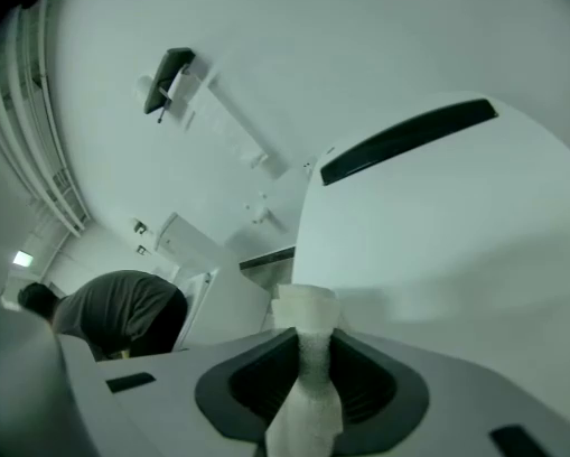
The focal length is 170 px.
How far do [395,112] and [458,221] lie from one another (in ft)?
0.86

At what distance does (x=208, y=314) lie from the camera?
70.6 cm

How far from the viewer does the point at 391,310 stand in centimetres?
11.3

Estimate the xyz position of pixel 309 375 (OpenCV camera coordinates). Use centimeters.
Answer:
(1.3, 9.5, 8.5)

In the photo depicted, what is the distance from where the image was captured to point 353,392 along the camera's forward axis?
0.201ft

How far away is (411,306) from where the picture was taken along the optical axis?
103mm

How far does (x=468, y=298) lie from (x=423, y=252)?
5.4cm

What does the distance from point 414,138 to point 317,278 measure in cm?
23.5

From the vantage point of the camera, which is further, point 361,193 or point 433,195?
point 361,193

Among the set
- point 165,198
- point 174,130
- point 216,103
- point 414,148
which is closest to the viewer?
point 414,148

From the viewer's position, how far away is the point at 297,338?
9.2cm

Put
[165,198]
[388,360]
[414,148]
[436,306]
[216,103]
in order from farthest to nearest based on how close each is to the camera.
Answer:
[165,198] > [216,103] > [414,148] > [436,306] > [388,360]

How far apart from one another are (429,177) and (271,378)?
9.13 inches

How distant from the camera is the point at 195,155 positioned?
0.76 metres

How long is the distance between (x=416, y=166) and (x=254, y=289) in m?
0.94

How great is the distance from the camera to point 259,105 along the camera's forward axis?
1.687ft

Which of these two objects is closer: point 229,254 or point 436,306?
point 436,306

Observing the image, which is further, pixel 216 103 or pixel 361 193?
pixel 216 103

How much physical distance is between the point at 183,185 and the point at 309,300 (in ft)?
3.58

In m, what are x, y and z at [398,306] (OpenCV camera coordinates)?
(0.092, 0.063, 0.111)

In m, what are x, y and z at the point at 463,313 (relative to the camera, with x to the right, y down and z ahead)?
(0.124, 0.057, 0.071)

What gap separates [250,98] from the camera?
50.2 cm

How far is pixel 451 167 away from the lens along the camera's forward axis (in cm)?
13.1
